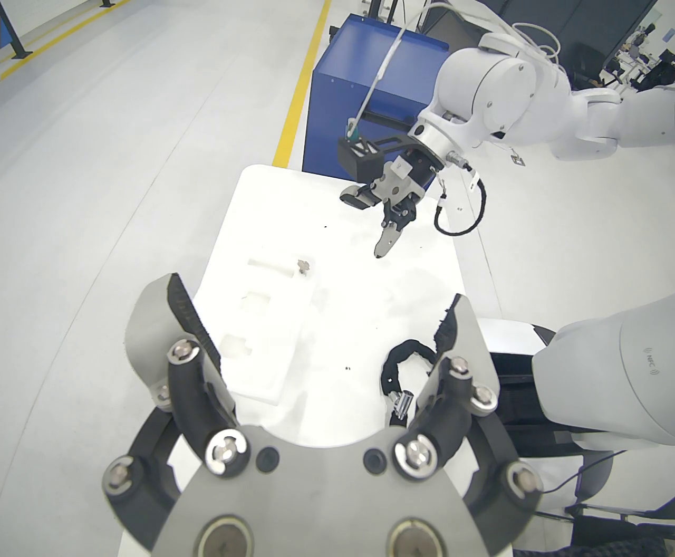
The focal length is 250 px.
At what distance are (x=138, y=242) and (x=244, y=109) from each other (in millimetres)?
1325

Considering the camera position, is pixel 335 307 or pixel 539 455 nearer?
pixel 335 307

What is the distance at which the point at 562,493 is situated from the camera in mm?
623

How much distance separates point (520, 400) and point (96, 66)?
352.1 cm

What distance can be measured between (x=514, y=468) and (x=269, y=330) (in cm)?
41.7

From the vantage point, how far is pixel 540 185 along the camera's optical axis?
210.6 cm

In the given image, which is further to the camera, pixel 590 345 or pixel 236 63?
pixel 236 63

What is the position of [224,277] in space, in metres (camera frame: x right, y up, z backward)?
(-0.189, 0.010, -0.484)

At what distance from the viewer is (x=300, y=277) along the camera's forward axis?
0.52 metres

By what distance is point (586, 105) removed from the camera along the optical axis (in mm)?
304

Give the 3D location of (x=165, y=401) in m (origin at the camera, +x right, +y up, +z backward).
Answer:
(-0.051, -0.038, -0.080)

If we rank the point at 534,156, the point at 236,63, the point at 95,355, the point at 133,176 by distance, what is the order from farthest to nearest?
the point at 534,156, the point at 236,63, the point at 133,176, the point at 95,355

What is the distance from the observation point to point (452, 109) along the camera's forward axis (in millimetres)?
314

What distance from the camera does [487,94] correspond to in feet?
0.86

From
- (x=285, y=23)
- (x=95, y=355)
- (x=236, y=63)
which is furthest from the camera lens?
(x=285, y=23)

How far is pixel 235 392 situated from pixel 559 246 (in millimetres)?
2355

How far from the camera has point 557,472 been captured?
0.64 meters

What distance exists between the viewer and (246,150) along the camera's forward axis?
5.354ft

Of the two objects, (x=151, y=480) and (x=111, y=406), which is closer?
(x=151, y=480)

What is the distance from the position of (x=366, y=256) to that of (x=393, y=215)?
0.25 m

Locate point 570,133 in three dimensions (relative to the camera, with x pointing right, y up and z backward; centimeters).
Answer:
(36.4, 21.9, -33.9)

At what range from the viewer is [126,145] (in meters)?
1.49

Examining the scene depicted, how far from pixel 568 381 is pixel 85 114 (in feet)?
8.89
